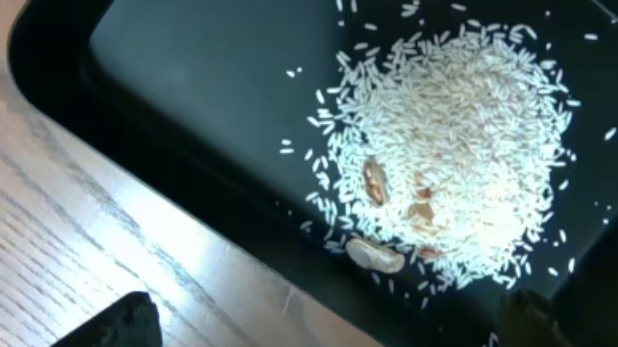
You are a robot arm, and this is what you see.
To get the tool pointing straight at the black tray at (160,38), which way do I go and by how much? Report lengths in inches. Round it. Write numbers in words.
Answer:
left: three inches, up: zero inches
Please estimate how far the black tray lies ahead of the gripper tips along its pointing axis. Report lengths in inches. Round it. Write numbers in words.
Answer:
six inches
